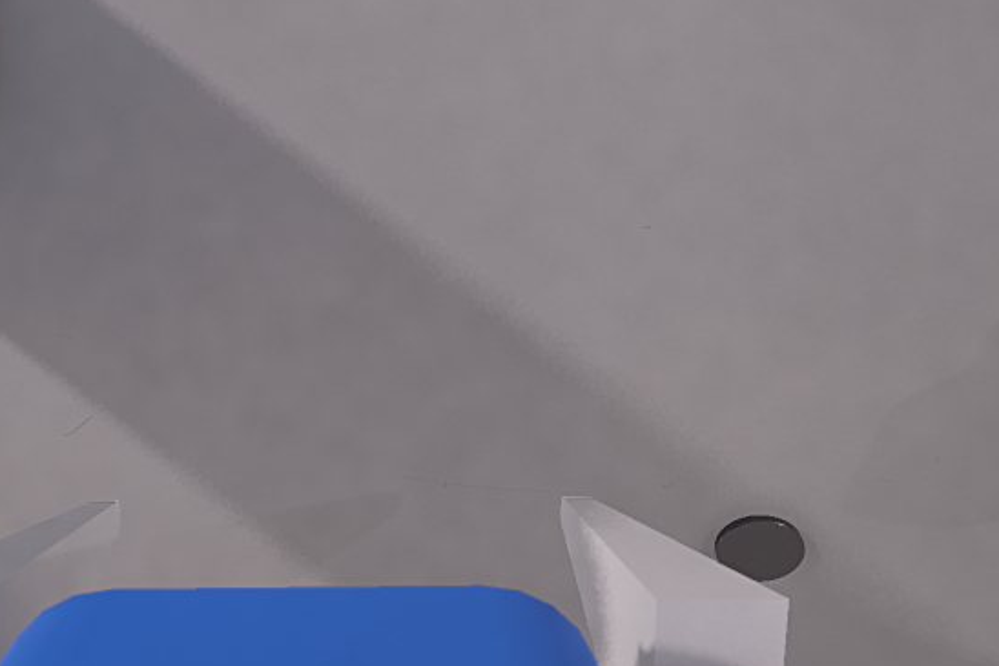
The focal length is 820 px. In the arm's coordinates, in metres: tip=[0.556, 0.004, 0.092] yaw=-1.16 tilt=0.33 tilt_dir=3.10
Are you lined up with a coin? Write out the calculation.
Coin: pixel (761, 548)
Where the gripper would land: (370, 398)
Error right in the picture ≈ 0.084 m
Error up in the picture ≈ -0.030 m
Picture right, in the arm's axes = (cos(yaw), sin(yaw)) = (cos(-1.16), sin(-1.16)) = (0.399, -0.917)
Picture up, in the arm's axes = (-sin(yaw), cos(yaw)) = (0.917, 0.399)
Move = error right × picture right + error up × picture up = 0.084 × (0.399, -0.917) + (-0.030) × (0.917, 0.399) = (0.006, -0.089) m
Target = tip + move = (0.556, 0.004) + (0.006, -0.089) = (0.562, -0.085) m
Length of the move = √(0.006² + (-0.089)²) = 0.089 m
Lined up (within 0.02 m)? 0.089 ≥ 0.02, so no
